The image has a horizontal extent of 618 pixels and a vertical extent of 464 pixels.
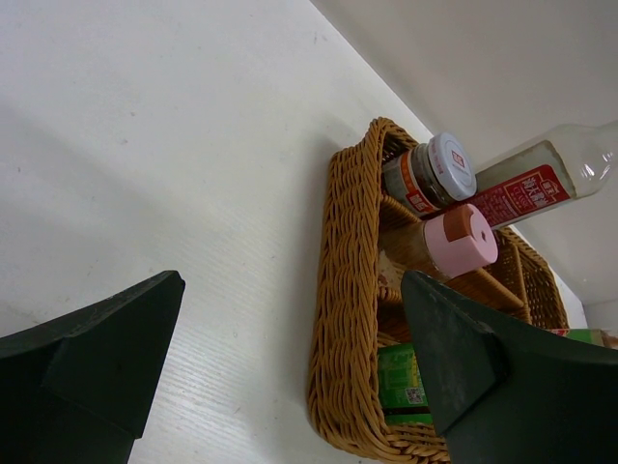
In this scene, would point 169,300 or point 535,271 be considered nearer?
point 169,300

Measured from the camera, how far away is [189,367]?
8.57 inches

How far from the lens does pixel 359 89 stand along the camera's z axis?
1.591ft

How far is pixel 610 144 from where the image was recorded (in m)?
0.291

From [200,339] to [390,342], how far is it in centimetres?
17.3

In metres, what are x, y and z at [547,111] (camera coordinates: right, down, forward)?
(0.366, -0.187, 0.556)

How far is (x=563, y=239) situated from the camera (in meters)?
0.737

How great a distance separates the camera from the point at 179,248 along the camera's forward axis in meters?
0.240

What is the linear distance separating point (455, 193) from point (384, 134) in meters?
0.084

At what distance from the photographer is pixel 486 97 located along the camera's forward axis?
0.564 meters

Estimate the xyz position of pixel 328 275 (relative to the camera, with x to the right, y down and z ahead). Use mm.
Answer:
(21, 30, 297)

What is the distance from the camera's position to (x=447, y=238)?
26.6cm

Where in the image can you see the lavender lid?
[449, 163]

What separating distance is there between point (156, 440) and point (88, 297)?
8.2cm

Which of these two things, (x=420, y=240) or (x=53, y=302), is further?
(x=420, y=240)

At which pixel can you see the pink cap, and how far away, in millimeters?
[463,240], 259 millimeters

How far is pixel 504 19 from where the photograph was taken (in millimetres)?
481

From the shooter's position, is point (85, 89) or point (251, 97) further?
point (251, 97)

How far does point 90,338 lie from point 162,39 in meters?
0.283
